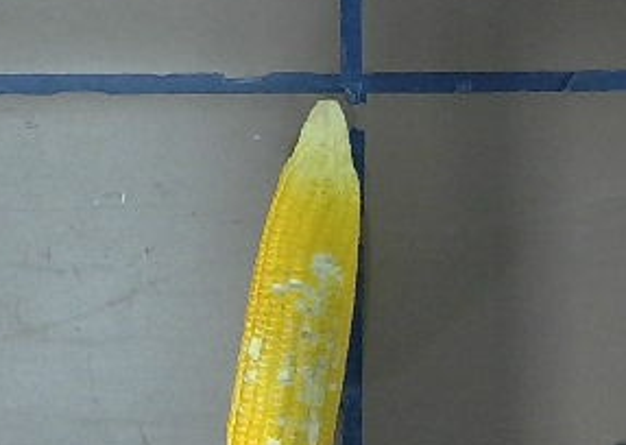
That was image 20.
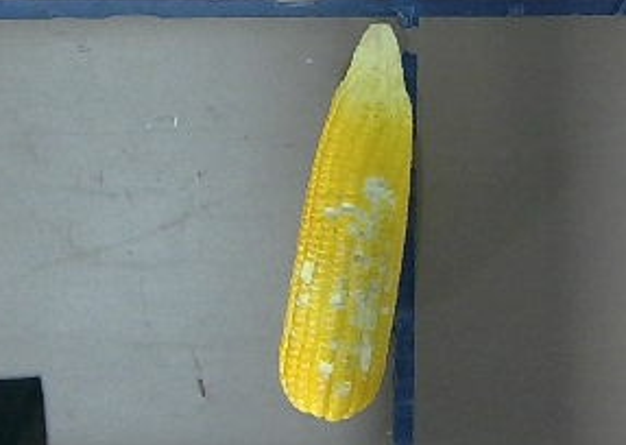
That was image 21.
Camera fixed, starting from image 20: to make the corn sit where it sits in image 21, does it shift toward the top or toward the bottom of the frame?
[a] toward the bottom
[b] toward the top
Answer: b
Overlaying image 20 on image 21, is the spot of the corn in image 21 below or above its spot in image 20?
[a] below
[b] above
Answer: b
